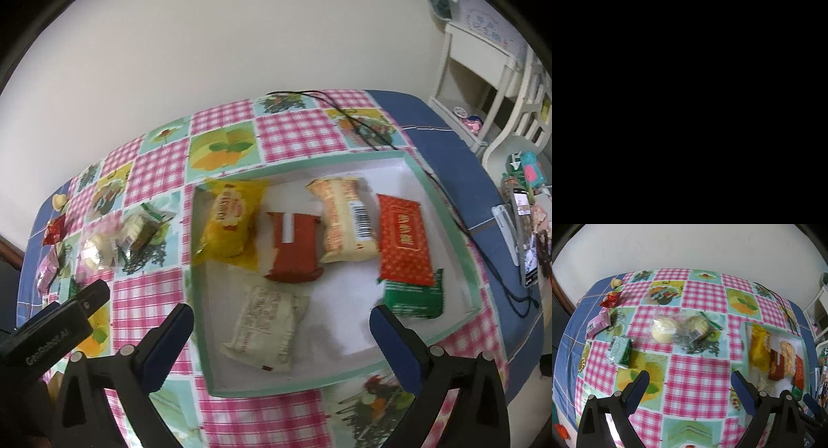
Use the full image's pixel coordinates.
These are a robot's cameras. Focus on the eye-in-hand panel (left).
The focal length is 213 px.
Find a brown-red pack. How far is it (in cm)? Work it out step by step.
Location: (293, 252)
Edges: (293, 282), (296, 214)
Span in pixels = sqrt((296 - 293)^2 + (282 - 214)^2) = 68 px
Actual span: about 6.8 cm
Depth = focal length * actual span / span in pixels = 213 * 6.8 / 68 = 21.3 cm
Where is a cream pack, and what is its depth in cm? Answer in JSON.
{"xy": [345, 217], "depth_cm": 19.1}
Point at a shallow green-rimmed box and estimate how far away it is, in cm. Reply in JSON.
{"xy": [445, 221], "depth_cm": 20.2}
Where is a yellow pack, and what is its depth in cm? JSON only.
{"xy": [230, 224], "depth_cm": 19.2}
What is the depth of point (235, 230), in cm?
19.5
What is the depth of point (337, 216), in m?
0.19
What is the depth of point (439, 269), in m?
0.18
